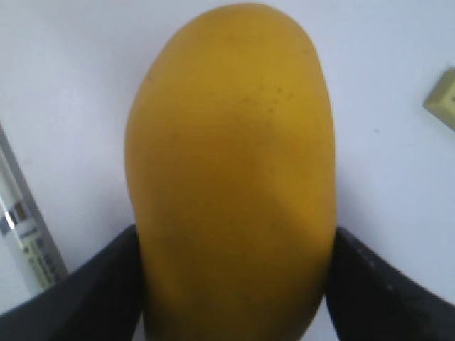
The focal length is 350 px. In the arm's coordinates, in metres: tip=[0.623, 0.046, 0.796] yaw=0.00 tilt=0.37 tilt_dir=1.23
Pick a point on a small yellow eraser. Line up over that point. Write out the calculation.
Small yellow eraser: at (439, 103)
Where the gripper would land: (235, 261)
Gap right in the picture ≈ 0.087 m
Gap up in the picture ≈ 0.058 m
Picture right, in the arm's axes = (cos(yaw), sin(yaw)) = (cos(0.00), sin(0.00)) = (1.000, 0.000)
Picture up, in the arm's axes = (-sin(yaw), cos(yaw)) = (0.000, 1.000)
Move = gap right × picture right + gap up × picture up = 0.087 × (1.000, 0.000) + 0.058 × (0.000, 1.000) = (0.087, 0.058) m
New position = tip + move = (0.623, 0.046) + (0.087, 0.058) = (0.710, 0.104) m
Length of the move = √(0.087² + 0.058²) = 0.105 m
Lined up to begin with (within 0.02 m)? 0.105 ≥ 0.02, so no
